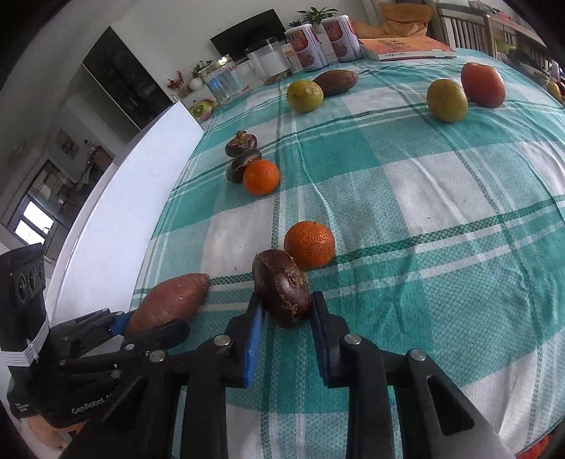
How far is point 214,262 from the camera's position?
0.613 feet

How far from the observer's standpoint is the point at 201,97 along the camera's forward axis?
7.435 feet

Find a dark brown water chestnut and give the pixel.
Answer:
(282,296)

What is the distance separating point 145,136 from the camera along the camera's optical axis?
0.850 ft

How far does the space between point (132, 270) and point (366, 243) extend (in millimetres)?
273

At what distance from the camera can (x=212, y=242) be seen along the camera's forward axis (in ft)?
0.66

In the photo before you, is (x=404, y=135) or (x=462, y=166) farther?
(x=404, y=135)

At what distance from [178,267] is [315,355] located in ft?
0.54

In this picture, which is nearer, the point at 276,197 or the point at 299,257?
the point at 299,257

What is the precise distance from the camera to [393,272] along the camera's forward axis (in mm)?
119

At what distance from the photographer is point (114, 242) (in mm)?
210

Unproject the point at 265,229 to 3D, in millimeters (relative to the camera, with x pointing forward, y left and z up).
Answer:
(181, 17, 11)

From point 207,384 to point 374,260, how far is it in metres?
0.11

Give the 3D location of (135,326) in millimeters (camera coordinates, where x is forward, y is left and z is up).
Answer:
(128, 115, -64)

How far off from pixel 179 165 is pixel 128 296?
0.23 meters

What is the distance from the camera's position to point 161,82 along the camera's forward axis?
200.0 centimetres

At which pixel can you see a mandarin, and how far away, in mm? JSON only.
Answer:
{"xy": [309, 244], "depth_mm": 128}

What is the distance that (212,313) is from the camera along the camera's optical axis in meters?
0.16

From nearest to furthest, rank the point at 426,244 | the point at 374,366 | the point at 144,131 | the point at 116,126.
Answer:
the point at 374,366 < the point at 426,244 < the point at 144,131 < the point at 116,126
